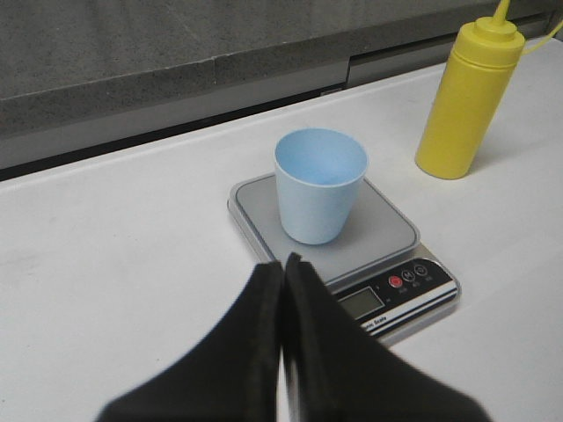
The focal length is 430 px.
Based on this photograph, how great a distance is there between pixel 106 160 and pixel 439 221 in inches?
15.15

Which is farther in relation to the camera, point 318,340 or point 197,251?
point 197,251

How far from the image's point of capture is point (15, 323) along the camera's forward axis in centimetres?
35.4

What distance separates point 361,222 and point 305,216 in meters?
0.08

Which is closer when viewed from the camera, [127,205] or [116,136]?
[127,205]

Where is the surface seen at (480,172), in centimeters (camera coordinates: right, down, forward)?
(24.0, -2.3, 52.5)

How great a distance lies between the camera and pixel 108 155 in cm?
51.9

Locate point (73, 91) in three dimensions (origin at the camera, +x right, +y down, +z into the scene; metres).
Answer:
(-0.216, -0.103, 0.449)

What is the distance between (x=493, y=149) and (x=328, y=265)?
1.065 ft

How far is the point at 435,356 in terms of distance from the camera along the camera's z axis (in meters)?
0.35

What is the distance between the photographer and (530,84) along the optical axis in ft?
2.29

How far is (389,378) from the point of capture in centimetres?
6.6

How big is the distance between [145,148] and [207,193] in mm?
115

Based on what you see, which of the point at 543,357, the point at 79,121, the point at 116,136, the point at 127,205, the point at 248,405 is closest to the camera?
the point at 248,405

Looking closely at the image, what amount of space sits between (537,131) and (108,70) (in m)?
0.56

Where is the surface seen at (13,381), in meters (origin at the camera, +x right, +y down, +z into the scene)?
(-0.199, 0.141, 0.320)

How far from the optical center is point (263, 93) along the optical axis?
1.952 ft

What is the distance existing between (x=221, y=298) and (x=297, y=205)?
11.3cm

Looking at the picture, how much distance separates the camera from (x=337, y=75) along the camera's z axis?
2.126 feet

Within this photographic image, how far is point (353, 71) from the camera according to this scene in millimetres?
661

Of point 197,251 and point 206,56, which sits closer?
point 197,251

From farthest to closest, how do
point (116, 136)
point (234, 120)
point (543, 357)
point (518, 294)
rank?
1. point (234, 120)
2. point (116, 136)
3. point (518, 294)
4. point (543, 357)

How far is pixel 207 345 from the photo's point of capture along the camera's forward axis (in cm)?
7.6
